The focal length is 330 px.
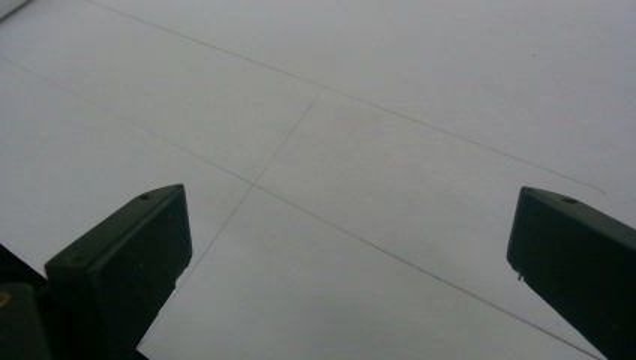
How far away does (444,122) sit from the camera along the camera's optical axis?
22.3 centimetres

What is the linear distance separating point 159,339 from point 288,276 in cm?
7.5

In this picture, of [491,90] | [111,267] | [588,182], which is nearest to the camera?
[111,267]

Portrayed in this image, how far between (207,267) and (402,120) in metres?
0.158

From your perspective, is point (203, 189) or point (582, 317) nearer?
point (582, 317)

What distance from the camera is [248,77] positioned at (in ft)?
0.842

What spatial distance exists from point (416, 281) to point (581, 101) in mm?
175

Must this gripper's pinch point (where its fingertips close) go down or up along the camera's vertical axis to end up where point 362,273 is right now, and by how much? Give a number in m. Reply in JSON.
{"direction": "down", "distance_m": 0.046}

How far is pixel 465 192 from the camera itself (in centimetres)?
19.8

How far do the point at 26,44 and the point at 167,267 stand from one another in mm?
349

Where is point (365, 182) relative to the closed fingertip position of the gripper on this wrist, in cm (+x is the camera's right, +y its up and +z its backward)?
(2.1, 0.5, -9.4)

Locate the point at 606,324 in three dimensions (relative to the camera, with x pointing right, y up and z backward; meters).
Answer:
(0.060, -0.030, -0.068)

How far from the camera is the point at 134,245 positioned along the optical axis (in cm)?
6.5

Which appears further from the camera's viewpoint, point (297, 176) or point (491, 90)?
point (491, 90)

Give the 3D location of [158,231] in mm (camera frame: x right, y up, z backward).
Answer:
(-36, -12, -73)

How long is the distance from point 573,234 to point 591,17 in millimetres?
286

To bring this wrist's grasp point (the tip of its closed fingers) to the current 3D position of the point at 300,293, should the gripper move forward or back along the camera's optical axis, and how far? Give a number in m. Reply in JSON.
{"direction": "forward", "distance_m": 0.066}

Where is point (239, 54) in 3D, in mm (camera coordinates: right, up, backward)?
(-65, 104, -270)

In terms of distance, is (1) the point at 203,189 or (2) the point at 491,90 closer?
(1) the point at 203,189

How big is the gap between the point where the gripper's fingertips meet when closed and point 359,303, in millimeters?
86

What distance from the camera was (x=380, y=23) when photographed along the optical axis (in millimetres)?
275

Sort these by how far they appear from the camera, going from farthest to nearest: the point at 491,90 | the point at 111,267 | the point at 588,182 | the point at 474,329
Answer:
the point at 491,90 > the point at 588,182 > the point at 474,329 > the point at 111,267

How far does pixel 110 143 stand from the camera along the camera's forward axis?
0.237 meters

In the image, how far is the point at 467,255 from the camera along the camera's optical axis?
0.591 feet

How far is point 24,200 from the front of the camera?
219mm

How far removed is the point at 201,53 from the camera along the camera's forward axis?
0.274 metres

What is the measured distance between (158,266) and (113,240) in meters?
0.015
